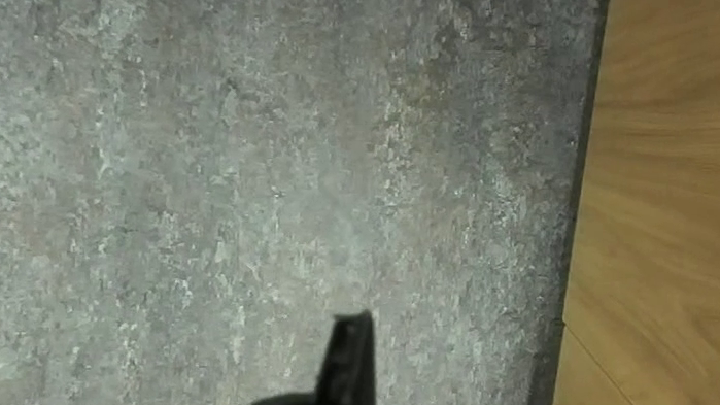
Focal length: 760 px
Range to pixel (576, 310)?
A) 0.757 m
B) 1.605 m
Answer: A)
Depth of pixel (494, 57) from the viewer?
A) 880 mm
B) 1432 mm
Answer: A)
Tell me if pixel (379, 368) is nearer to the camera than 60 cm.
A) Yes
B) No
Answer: B)
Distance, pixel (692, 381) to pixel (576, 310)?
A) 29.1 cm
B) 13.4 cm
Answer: A)
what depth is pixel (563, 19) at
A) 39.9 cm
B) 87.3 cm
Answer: B)
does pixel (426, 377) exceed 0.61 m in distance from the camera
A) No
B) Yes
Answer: B)
